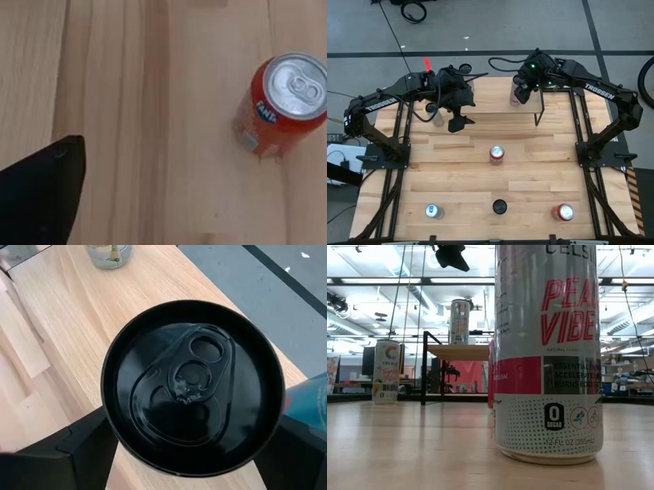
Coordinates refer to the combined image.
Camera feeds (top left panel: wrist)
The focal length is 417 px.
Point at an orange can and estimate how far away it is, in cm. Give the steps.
Location: (287, 105)
Endpoints: (254, 76), (311, 133)
Size in the image = sqrt((311 - 254)^2 + (133 - 76)^2) = 81 px
Actual size: about 6.1 cm
Depth = focal length * actual size / size in the image = 417 * 6.1 / 81 = 31.4 cm
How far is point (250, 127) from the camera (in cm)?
36.1
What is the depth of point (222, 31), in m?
0.464
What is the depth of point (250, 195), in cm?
40.3
